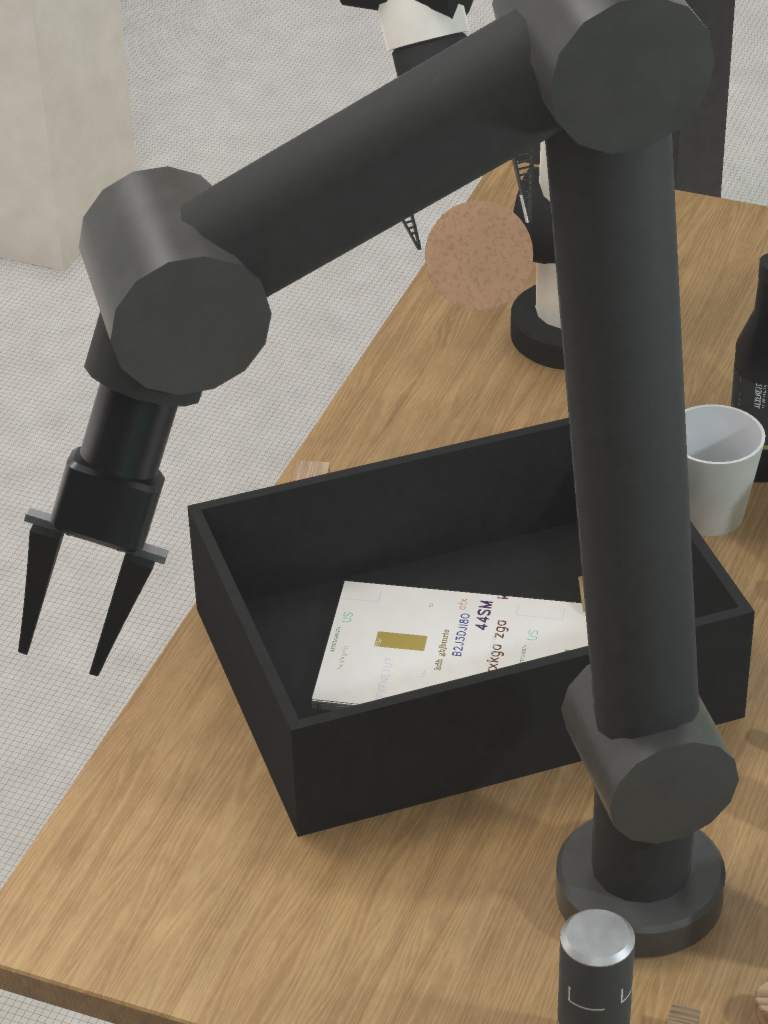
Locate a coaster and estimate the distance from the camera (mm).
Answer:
(479, 255), 2156 mm

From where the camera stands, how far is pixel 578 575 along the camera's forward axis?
7.458 feet

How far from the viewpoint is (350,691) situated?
2145mm

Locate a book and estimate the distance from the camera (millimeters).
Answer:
(433, 639), 2194 millimeters

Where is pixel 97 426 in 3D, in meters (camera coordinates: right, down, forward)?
(-0.182, -0.054, 1.586)

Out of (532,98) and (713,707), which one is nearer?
(532,98)

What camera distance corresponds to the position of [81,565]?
3658mm

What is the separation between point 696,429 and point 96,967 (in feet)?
2.548

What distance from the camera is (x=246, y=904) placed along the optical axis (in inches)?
77.79

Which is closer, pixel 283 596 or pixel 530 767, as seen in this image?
pixel 530 767

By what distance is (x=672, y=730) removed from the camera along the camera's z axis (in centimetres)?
180.8

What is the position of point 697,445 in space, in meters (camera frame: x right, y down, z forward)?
(0.293, -0.062, 2.334)

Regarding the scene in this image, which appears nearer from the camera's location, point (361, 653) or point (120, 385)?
point (120, 385)

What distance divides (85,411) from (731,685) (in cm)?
202.9

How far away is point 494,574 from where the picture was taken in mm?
2277

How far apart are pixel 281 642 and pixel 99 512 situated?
62.7 cm

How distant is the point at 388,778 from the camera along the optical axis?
202.6 centimetres

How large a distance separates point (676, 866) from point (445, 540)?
0.484 m

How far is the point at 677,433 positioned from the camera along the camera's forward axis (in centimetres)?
164.7
